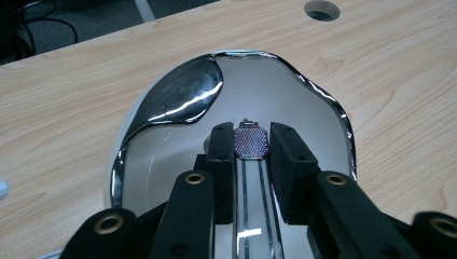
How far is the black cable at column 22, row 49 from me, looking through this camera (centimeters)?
The depth of the black cable at column 22, row 49 is 119.0 centimetres.
